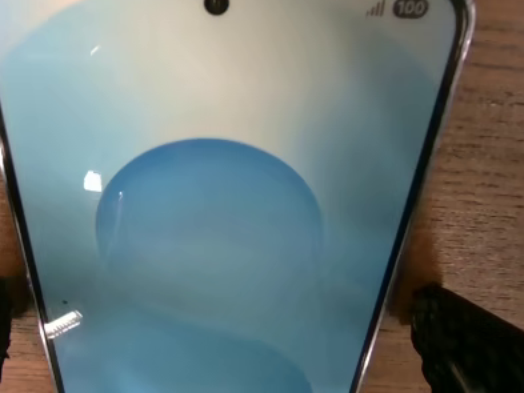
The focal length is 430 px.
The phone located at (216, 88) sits 5 cm from the gripper's fingertips.
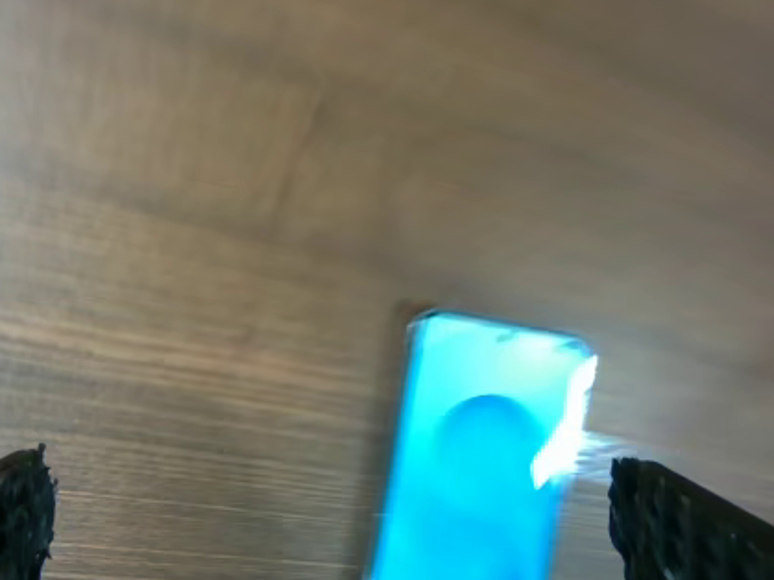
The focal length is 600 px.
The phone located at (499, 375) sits 13 cm from the gripper's fingertips.
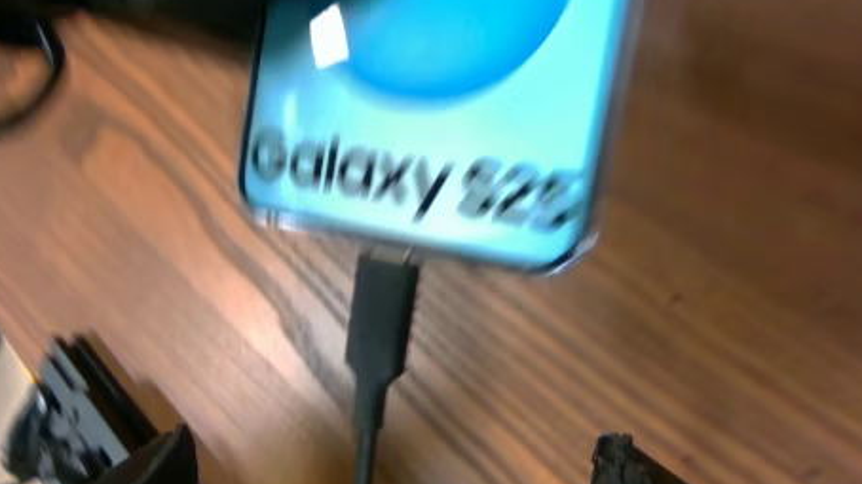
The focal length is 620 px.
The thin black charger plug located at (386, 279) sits 4 cm from the gripper's fingertips.
